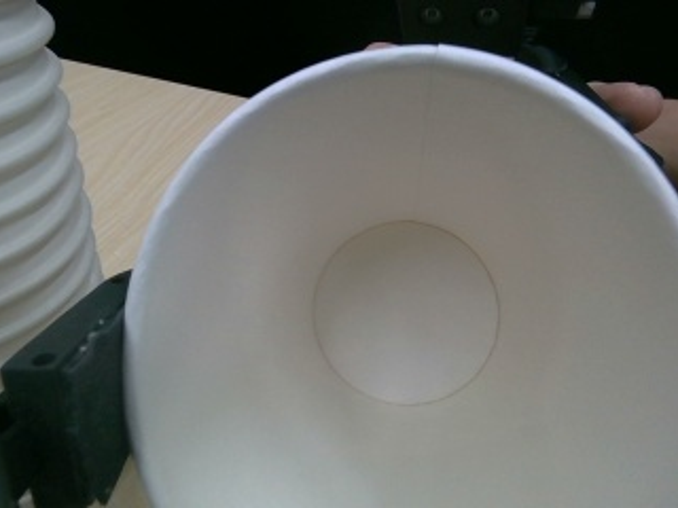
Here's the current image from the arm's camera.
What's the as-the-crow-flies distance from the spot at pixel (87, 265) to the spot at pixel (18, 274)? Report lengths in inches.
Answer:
Around 1.2 inches, point to point.
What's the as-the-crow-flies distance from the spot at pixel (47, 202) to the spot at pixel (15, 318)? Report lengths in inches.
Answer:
Around 1.4 inches, point to point.
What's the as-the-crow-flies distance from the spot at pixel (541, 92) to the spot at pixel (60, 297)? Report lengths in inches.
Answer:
Around 5.7 inches, point to point.
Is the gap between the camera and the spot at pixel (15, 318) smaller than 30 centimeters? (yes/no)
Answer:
yes
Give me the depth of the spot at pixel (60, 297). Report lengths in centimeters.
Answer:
Around 14.3 centimeters.
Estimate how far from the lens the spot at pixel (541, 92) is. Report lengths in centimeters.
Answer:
That's 6.3 centimeters.
